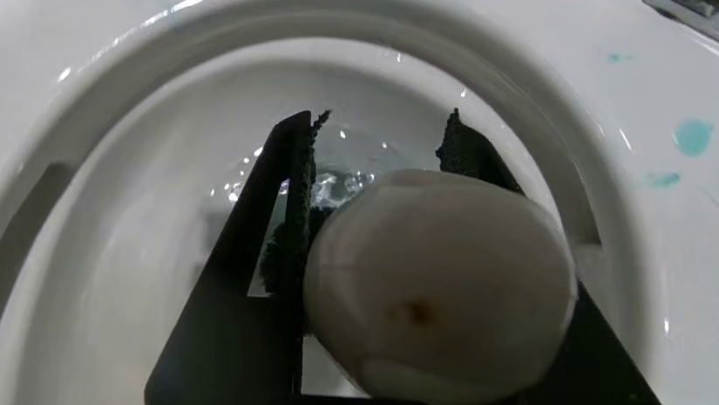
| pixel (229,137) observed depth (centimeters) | 33.6 |
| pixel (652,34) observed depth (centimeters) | 25.4 |
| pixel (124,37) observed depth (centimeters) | 21.8 |
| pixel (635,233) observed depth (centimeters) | 25.7 |
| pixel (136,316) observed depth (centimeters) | 34.2 |
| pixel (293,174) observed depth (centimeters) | 11.0 |
